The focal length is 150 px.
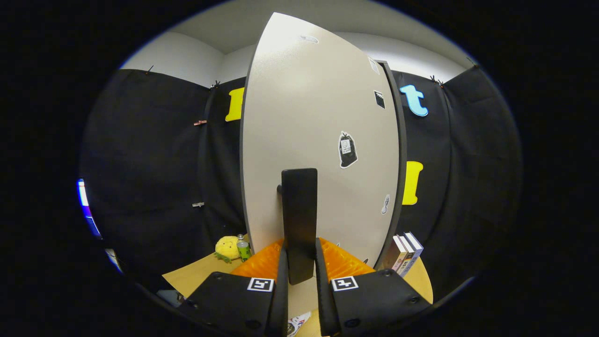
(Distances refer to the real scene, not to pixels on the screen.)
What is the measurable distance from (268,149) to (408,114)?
3.258 ft

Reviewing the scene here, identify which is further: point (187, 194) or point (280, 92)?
point (187, 194)

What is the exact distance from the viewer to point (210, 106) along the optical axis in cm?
91.2

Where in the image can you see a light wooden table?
(196,276)

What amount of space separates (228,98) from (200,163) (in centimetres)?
57.0

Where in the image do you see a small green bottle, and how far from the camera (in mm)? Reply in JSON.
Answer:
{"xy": [243, 248], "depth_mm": 587}

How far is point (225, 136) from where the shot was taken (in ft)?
3.00

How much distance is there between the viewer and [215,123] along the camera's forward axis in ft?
3.00

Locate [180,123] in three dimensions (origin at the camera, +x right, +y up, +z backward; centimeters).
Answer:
(-84.0, 40.4, -74.4)

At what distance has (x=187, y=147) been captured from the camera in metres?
0.83

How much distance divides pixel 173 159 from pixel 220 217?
1.948 ft

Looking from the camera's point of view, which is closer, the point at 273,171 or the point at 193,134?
the point at 273,171

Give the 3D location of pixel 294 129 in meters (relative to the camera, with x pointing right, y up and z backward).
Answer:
(-0.008, 0.051, -0.145)

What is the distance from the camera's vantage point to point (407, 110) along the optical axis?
2.362 ft

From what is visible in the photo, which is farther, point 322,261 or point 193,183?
point 193,183

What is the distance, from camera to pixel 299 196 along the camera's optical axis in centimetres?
11.7

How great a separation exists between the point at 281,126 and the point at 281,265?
0.14m

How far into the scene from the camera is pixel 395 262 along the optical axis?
1.289ft

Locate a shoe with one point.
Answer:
(297, 323)

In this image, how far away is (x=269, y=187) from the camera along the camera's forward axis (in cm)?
13.8
